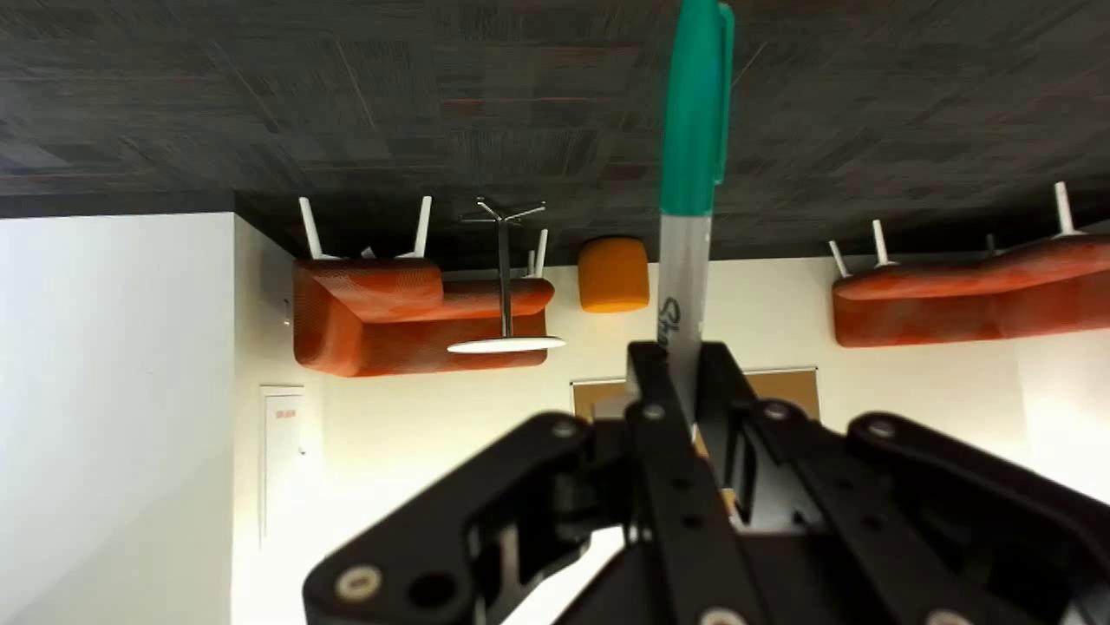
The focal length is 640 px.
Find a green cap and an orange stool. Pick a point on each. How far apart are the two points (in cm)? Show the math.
Green cap: at (695, 131), depth ~ 14.5 cm
Orange stool: at (610, 257), depth ~ 422.6 cm
Difference in the image plane ~ 45.2 cm
Depth difference = 422.6 - 14.5 = 408.1 cm
Straight-line distance = sqrt(difference in the image plane**2 + depth difference**2) = sqrt(45.2**2 + 408.1**2) = 410.6 cm
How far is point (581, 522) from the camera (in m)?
0.123
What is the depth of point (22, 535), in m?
2.542
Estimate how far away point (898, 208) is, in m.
3.922
